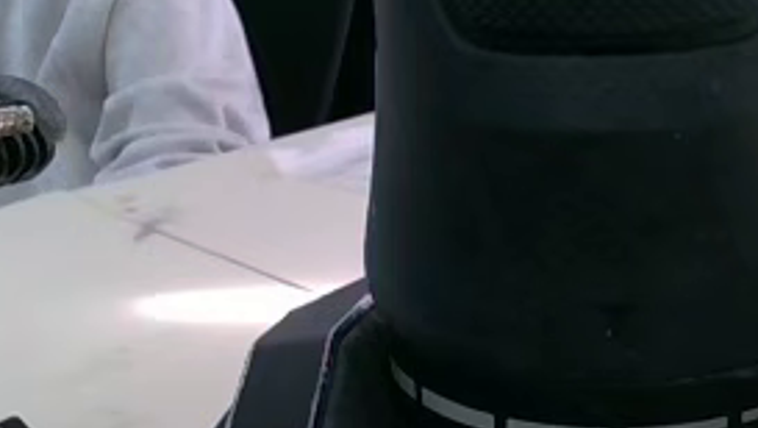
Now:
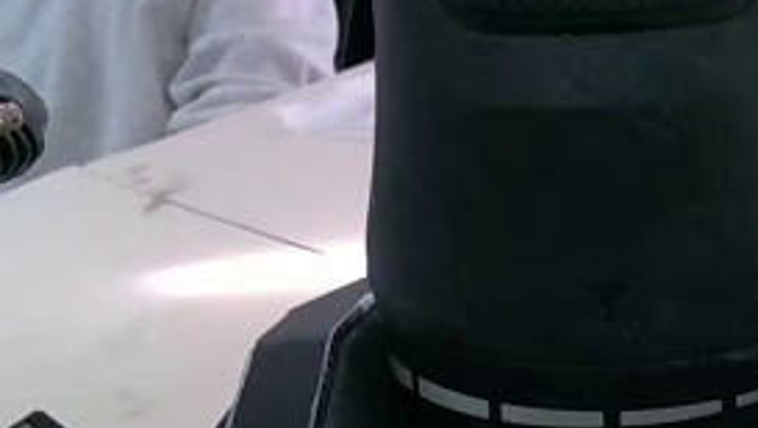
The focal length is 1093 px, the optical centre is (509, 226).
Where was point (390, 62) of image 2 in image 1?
on the gripper
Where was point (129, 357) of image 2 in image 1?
[109, 376]
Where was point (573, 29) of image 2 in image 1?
moved
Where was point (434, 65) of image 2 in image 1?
on the gripper
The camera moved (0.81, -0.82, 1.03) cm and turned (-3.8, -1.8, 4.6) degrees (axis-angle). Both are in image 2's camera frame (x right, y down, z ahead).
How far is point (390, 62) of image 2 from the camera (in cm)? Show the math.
Same point in image 1: it moves with the camera, so can't triangulate
Estimated depth ≈ 7.6 cm
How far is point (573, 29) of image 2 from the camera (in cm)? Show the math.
Same point in image 1: it moved, so can't triangulate
Estimated depth ≈ 6.9 cm
